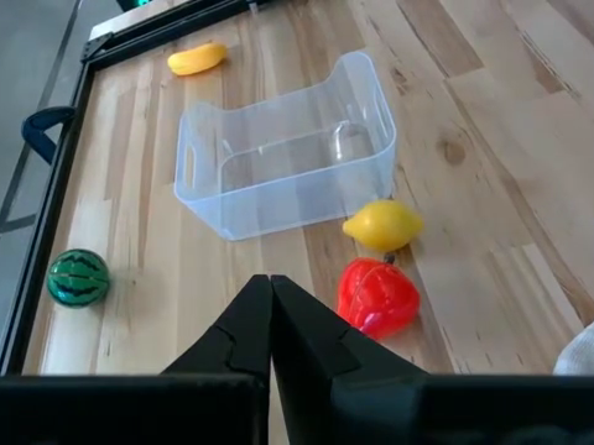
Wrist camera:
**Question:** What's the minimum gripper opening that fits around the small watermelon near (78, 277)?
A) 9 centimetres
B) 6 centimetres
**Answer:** B)

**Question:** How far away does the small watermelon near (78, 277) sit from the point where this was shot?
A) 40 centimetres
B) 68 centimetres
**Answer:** A)

